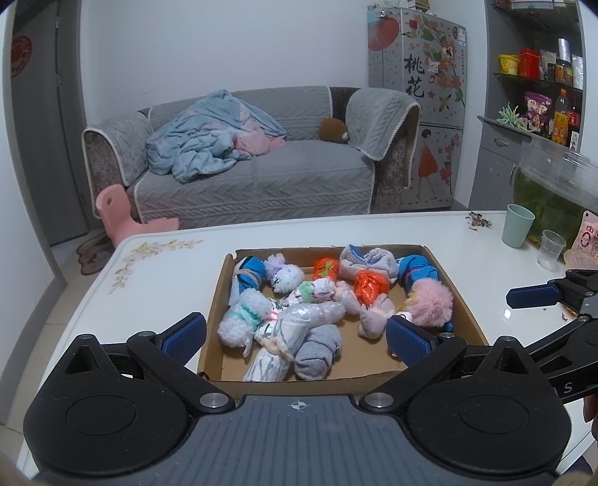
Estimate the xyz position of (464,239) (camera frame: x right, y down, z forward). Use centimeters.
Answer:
(35.4, -3.2, 52.7)

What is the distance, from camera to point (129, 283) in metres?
0.43

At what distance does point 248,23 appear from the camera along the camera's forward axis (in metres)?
1.28

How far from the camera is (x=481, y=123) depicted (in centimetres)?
123.1

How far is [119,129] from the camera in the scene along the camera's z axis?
3.355 feet

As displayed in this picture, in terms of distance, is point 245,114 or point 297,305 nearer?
point 297,305

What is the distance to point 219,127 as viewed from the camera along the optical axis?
126.2 centimetres

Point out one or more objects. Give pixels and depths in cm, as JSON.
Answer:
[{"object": "green cup", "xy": [518, 226], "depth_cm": 46.4}, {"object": "shallow cardboard box", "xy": [462, 312], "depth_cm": 29.9}, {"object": "grey sofa", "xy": [262, 176], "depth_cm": 117.4}, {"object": "pink stool", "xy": [120, 213], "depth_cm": 99.1}, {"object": "grey sock roll", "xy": [318, 351], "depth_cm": 27.6}, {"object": "pink pompom", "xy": [432, 307], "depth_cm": 30.6}]

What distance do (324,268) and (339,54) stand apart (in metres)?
1.70

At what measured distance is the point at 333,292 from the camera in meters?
0.35

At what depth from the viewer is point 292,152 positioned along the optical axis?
1.36 metres

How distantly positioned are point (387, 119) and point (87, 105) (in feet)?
6.23

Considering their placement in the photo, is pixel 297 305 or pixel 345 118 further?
pixel 345 118

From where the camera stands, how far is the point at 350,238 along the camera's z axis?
534mm

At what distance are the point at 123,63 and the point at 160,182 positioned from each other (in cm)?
106.7

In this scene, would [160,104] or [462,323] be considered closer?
[462,323]

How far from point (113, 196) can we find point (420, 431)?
1.22 metres

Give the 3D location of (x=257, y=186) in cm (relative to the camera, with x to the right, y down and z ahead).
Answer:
(-17.4, -29.1, 116.9)
